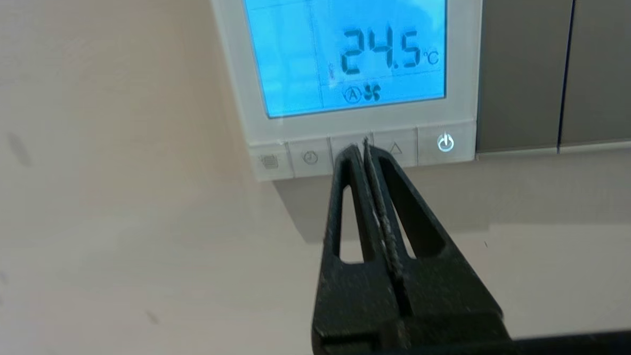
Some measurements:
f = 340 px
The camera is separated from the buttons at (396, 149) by 12.4 centimetres.
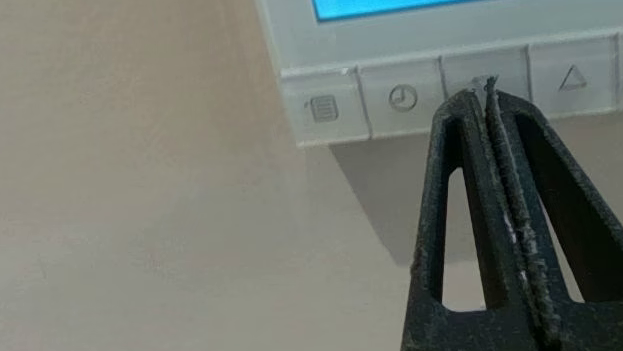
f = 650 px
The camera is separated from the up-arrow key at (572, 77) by 11.1 centimetres.
